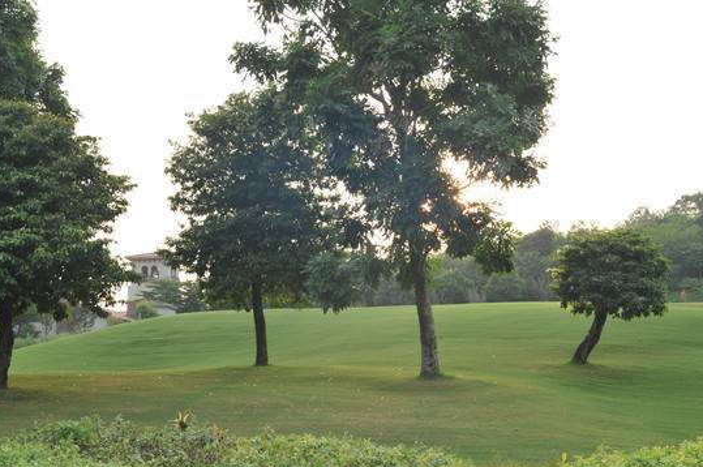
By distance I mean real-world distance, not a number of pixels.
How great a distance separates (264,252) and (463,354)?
1158 cm

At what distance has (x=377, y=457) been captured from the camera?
7.84 meters

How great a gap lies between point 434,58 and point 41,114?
422 inches

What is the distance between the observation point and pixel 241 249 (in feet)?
92.7

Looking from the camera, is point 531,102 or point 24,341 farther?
point 24,341

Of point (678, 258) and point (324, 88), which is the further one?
point (678, 258)

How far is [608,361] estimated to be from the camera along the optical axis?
105 feet

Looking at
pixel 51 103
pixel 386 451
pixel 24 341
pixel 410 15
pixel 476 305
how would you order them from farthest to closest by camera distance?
pixel 24 341 → pixel 476 305 → pixel 51 103 → pixel 410 15 → pixel 386 451

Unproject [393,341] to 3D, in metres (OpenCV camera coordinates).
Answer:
(2.12, 5.46, 41.01)

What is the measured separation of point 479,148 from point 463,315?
2673cm

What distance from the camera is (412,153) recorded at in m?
23.4

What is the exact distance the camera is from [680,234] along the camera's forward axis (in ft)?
245

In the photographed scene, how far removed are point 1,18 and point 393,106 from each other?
1240cm

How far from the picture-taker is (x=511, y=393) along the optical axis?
21.8 meters

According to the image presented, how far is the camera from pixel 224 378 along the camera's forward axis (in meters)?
25.4

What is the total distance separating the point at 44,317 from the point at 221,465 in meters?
66.4

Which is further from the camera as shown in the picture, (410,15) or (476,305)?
(476,305)

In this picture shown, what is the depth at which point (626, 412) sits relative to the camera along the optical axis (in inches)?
781

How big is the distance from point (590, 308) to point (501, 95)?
11.1m

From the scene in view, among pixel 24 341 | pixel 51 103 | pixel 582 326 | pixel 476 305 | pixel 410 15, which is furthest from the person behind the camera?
pixel 24 341

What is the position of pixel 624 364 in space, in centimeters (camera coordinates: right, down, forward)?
(1052, 506, 3121)

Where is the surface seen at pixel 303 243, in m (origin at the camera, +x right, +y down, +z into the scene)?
(-1.67, 0.34, 28.14)

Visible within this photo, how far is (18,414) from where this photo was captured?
57.0ft
